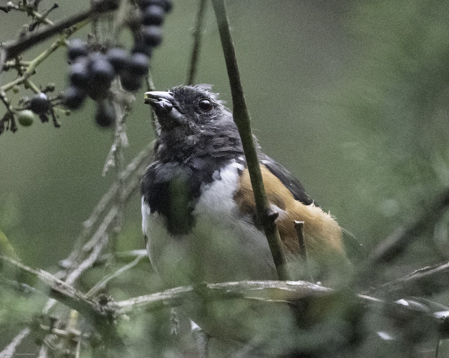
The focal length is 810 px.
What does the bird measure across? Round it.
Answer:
Approximately 8 centimeters
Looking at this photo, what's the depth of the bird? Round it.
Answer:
Approximately 39 centimeters
